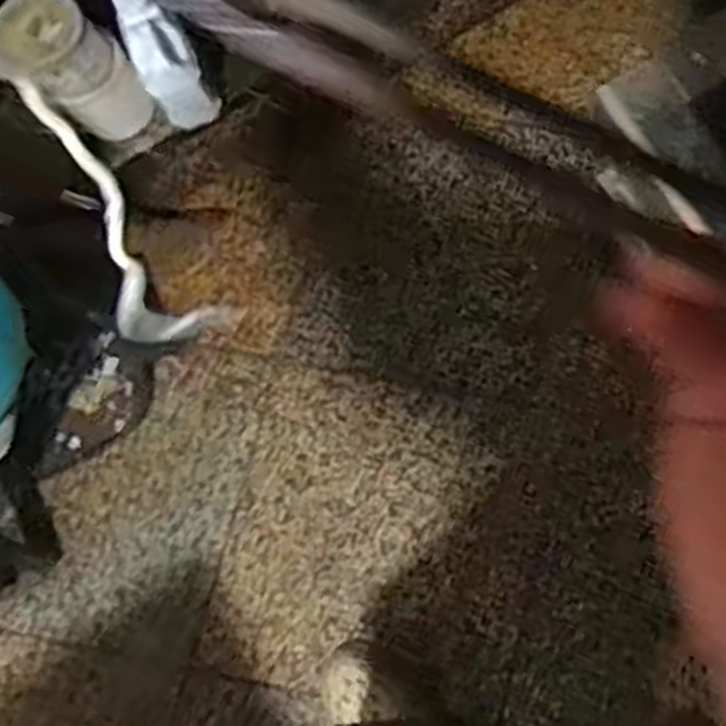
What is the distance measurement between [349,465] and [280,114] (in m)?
0.55

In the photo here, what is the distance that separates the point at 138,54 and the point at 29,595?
80.8 cm

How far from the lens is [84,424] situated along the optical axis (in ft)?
5.03

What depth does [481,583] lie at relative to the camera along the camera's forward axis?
140.5cm

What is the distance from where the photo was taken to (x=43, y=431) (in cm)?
153.5

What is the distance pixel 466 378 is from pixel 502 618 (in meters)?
0.36

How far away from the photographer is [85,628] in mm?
1505

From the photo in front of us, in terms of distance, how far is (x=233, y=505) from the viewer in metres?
1.48

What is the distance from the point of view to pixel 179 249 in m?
1.50

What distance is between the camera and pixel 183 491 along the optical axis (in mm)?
1502

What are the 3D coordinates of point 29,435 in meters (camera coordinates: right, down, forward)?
(-0.479, 0.102, 1.529)

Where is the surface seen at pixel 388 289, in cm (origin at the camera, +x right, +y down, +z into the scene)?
(4.7, -11.9, 149.6)

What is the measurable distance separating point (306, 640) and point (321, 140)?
754mm

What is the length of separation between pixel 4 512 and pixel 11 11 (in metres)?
0.75

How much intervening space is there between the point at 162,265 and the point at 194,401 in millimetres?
211

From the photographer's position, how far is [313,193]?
1.51m

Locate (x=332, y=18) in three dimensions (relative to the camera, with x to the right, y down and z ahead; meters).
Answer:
(-0.039, -0.500, 1.357)

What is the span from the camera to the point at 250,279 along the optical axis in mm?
1515
